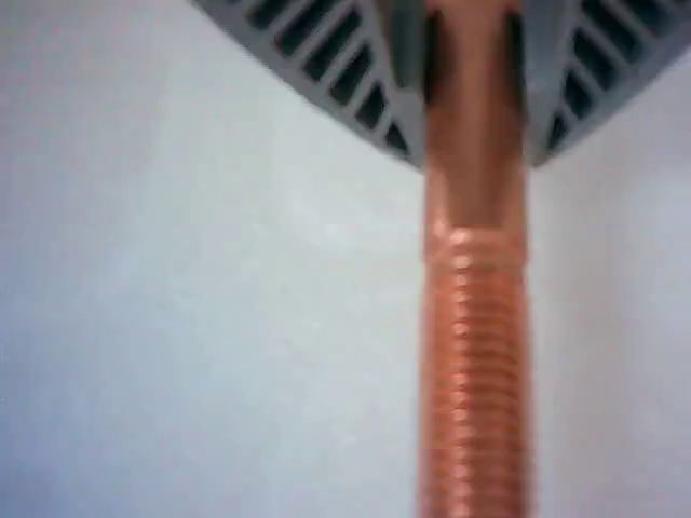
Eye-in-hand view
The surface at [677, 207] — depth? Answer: 6.7 inches.
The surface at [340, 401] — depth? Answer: 6.7 inches.
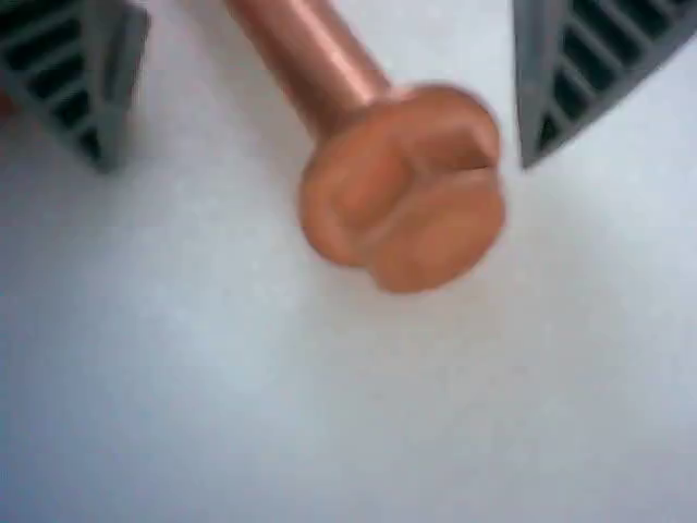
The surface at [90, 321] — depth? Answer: 6.1 inches.
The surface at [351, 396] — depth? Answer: 5.7 inches.
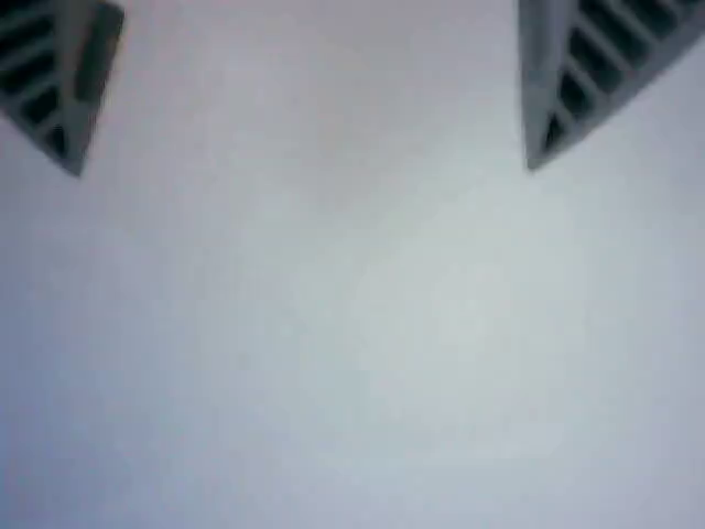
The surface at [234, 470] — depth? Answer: 6.0 inches.
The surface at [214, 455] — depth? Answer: 6.0 inches.
